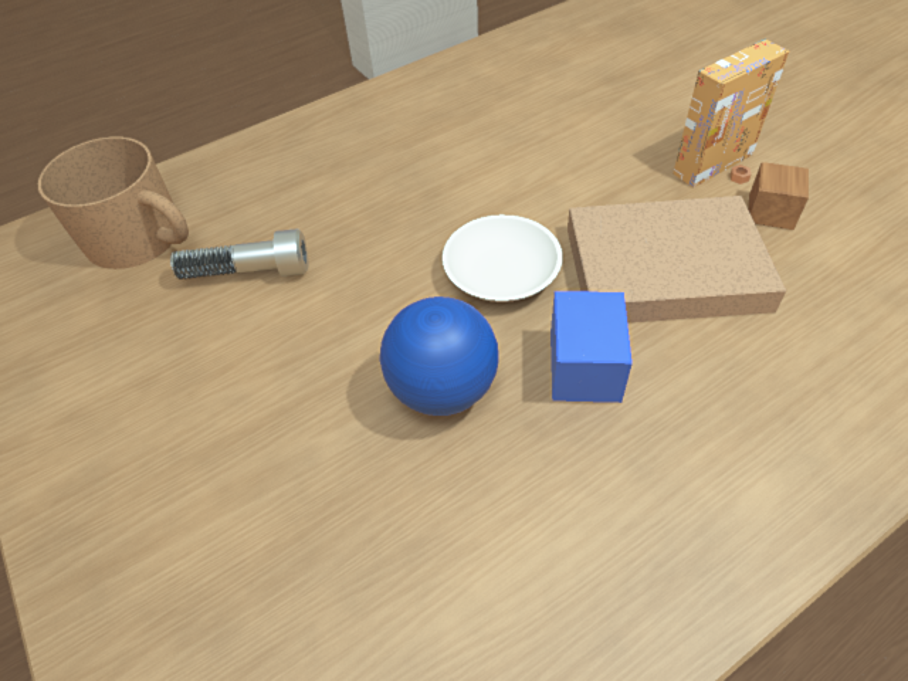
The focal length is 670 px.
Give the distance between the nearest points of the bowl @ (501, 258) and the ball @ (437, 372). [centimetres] Around 3.1 cm.
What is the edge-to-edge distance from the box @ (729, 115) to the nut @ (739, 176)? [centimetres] Around 0.5 cm.
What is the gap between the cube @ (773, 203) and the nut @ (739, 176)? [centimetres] Around 1.3 cm.
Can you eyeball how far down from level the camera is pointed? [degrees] Around 52°.
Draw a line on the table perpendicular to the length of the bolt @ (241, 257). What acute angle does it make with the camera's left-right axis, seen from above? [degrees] Around 88°.
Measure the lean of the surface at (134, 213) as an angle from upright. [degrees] Around 1°.
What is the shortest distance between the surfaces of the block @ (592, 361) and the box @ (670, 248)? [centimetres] Around 0.6 cm.
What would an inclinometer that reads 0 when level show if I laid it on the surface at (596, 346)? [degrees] Around 0°.
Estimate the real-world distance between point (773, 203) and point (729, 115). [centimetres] Around 6.8 cm.
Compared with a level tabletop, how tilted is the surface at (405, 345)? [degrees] Around 37°.
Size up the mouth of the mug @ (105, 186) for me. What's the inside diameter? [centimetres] Around 7.0 cm.
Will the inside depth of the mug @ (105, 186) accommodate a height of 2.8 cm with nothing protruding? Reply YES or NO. YES.
